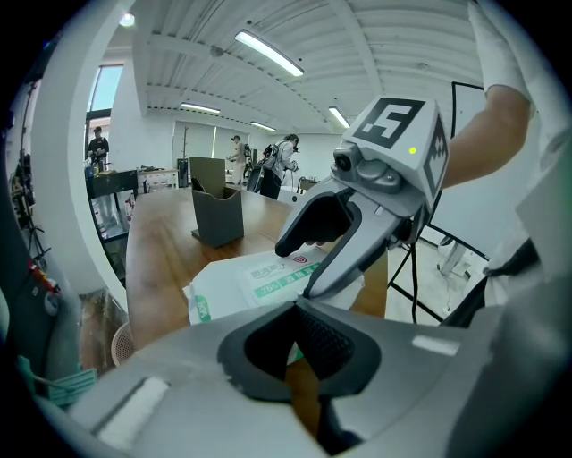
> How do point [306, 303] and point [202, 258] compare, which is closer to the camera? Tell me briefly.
Point [306, 303] is nearer.
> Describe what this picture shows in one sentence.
A wide-angle view of a bright workshop-like room shows a hand-held gripper with black-and-white markers reaching over a white and green package on a wooden table, with a grey container on the table and people in the background.
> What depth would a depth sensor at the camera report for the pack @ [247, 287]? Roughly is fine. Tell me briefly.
The depth is 108 mm.
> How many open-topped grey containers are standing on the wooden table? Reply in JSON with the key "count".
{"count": 1}
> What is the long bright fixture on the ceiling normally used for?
It is used to light up the room.
